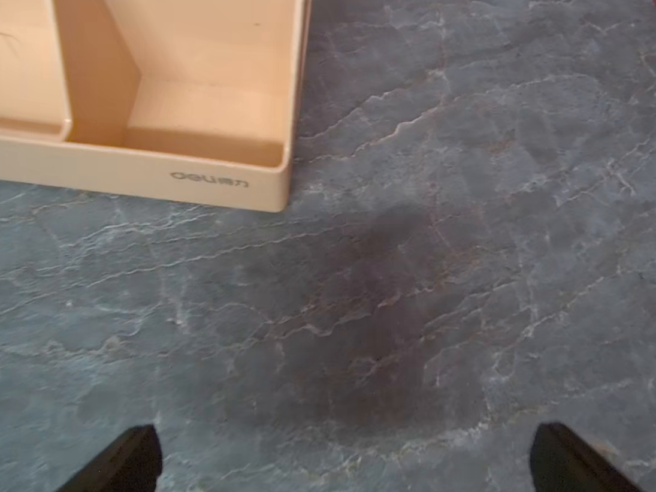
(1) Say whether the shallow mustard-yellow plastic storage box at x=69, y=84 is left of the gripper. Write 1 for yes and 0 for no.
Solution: 1
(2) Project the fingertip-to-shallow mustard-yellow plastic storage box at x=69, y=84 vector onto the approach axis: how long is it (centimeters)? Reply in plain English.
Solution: 8.9 centimeters ahead.
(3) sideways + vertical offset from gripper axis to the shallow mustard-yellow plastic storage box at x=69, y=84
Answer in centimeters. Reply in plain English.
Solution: Shift 10.0 centimeters left and 6.5 centimeters up.
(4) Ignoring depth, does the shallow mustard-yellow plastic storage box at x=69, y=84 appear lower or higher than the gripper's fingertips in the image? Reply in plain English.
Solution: The shallow mustard-yellow plastic storage box at x=69, y=84 is higher in the image.
